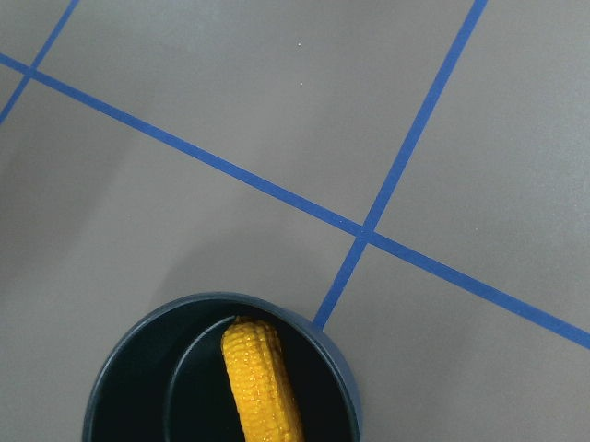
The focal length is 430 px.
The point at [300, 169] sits 14 in from the camera.
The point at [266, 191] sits 14 in from the camera.
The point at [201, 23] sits 17 in from the camera.
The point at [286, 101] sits 15 in from the camera.
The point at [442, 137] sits 13 in from the camera.
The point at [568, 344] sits 11 in from the camera.
